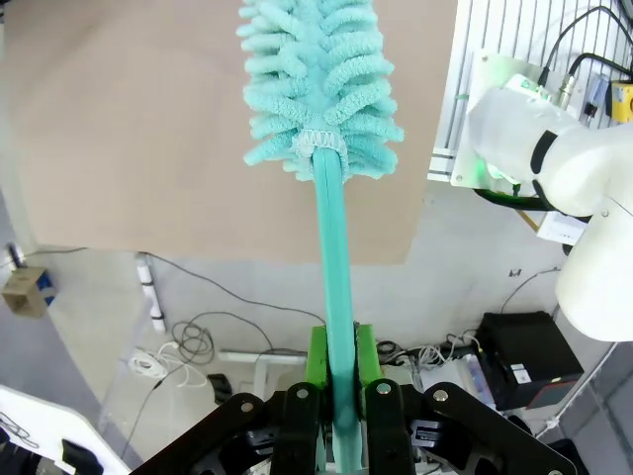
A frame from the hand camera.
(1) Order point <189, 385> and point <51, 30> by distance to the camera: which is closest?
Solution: Point <51, 30>.
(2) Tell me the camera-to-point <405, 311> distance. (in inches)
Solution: About 68.1 inches.
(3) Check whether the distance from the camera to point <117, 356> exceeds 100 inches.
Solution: No.
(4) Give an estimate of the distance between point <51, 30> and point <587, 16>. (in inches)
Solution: About 32.6 inches.
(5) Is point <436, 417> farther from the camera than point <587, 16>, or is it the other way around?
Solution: Point <587, 16>.
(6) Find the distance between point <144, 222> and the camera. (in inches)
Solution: About 18.0 inches.
